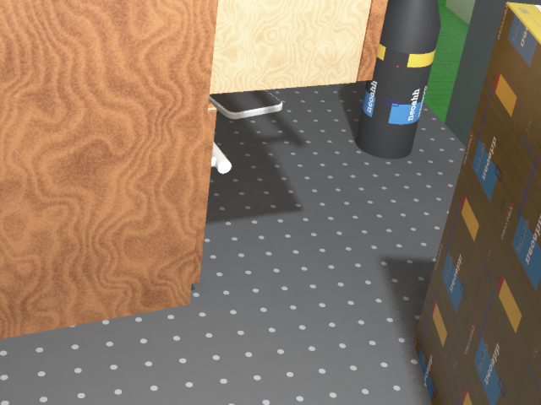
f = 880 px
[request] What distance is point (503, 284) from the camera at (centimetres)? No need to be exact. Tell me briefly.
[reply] 49 cm.
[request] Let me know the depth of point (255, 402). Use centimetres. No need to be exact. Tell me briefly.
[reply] 58 cm.
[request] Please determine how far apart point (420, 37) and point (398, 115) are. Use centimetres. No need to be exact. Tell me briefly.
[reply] Estimated: 8 cm.
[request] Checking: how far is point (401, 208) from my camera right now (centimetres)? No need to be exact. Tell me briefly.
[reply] Depth: 82 cm.
